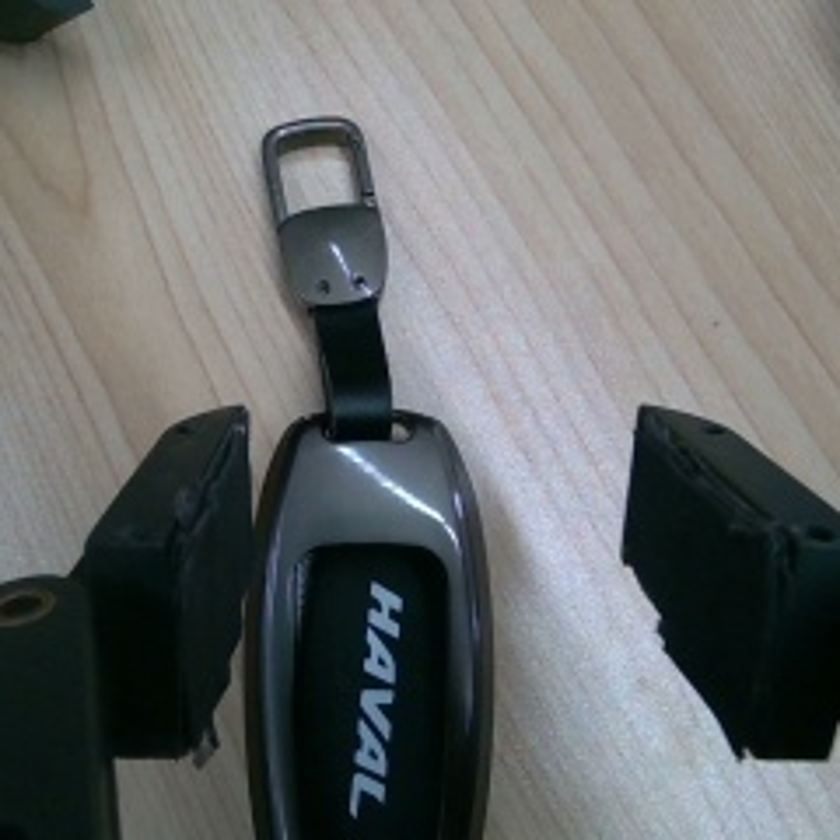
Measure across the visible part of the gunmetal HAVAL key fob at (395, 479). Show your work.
Physical size ~ 3.4 cm
Edges: (267, 479), (467, 479)
Size in pixels = 467 - 267 = 200 px
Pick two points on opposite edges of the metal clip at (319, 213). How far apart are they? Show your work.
Physical size ~ 2.0 cm
Edges: (278, 223), (377, 201)
Size in pixels = sqrt((377 - 278)**2 + (223 - 201)**2) = 101 px
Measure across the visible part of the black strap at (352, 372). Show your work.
Physical size ~ 1.1 cm
Edges: (323, 376), (386, 368)
Size in pixels = sqrt((386 - 323)**2 + (376 - 368)**2) = 64 px
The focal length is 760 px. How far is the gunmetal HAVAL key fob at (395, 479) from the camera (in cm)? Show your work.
Depth = focal length * physical size / size in pixels = 760 * 3.4 / 200 = 12.9 cm
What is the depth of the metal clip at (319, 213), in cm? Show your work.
Depth = focal length * physical size / size in pixels = 760 * 2.0 / 101 = 15.0 cm
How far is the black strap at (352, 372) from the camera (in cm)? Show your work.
Depth = focal length * physical size / size in pixels = 760 * 1.1 / 64 = 13.1 cm
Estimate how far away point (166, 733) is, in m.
0.071
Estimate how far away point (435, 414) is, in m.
0.150
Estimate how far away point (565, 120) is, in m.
0.164
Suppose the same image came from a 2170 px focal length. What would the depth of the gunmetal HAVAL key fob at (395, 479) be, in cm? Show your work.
Depth = focal length * physical size / size in pixels = 2170 * 3.4 / 200 = 36.9 cm
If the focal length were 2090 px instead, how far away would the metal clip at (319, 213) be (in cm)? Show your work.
Depth = focal length * physical size / size in pixels = 2090 * 2.0 / 101 = 41.4 cm
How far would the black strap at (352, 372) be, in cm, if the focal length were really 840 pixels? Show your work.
Depth = focal length * physical size / size in pixels = 840 * 1.1 / 64 = 14.4 cm
